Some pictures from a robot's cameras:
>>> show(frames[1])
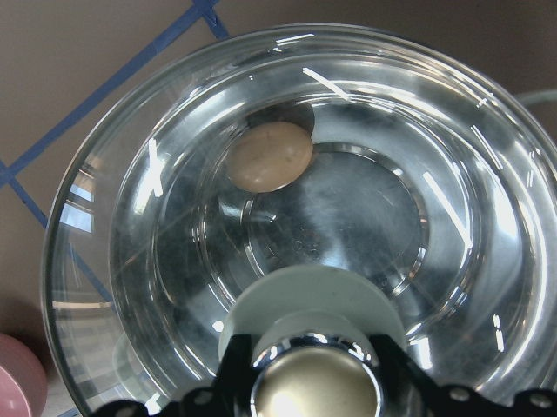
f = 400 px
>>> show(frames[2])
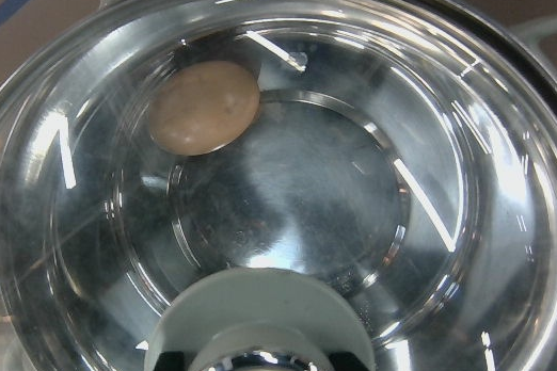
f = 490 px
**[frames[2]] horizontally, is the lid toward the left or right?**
Right

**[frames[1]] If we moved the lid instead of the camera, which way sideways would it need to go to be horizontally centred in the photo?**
Left

